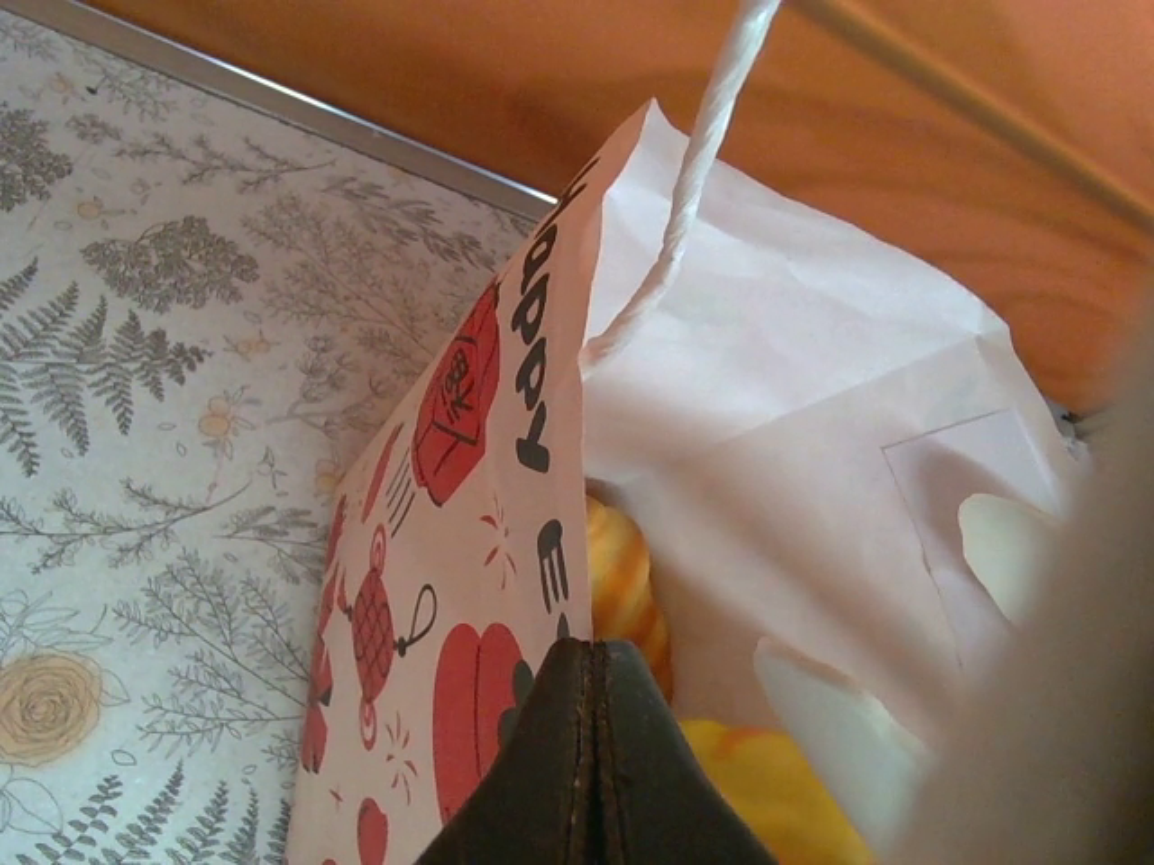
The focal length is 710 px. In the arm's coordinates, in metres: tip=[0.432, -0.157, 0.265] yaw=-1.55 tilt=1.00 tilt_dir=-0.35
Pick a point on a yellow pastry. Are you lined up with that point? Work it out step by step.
Yellow pastry: at (626, 613)
Where the gripper would land if lowered vertically: (342, 722)
Gap right in the image ≈ 0.100 m
Gap up in the image ≈ 0.041 m
Image right, in the arm's axes = (cos(yaw), sin(yaw)) = (cos(-1.55), sin(-1.55)) = (0.021, -1.000)
Image up, in the arm's axes = (-sin(yaw), cos(yaw)) = (1.000, 0.021)
Move = gap right * image right + gap up * image up = 0.100 * (0.021, -1.000) + 0.041 * (1.000, 0.021) = (0.043, -0.099) m
Target = tip + move = (0.432, -0.157) + (0.043, -0.099) = (0.475, -0.256) m
Length of the move = sqrt(0.043^2 + (-0.099)^2) = 0.108 m
Lined up (within 0.02 m)? 0.108 >= 0.02, so no
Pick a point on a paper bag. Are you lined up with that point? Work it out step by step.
Paper bag: at (790, 427)
Where the gripper would land if lowered vertically: (342, 722)
Gap right in the image ≈ 0.118 m
Gap up in the image ≈ 0.093 m
Image right, in the arm's axes = (cos(yaw), sin(yaw)) = (cos(-1.55), sin(-1.55)) = (0.021, -1.000)
Image up, in the arm's axes = (-sin(yaw), cos(yaw)) = (1.000, 0.021)
Move = gap right * image right + gap up * image up = 0.118 * (0.021, -1.000) + 0.093 * (1.000, 0.021) = (0.095, -0.116) m
Target = tip + move = (0.432, -0.157) + (0.095, -0.116) = (0.527, -0.273) m
Length of the move = sqrt(0.095^2 + (-0.116)^2) = 0.150 m
Lined up (within 0.02 m)? 0.150 >= 0.02, so no
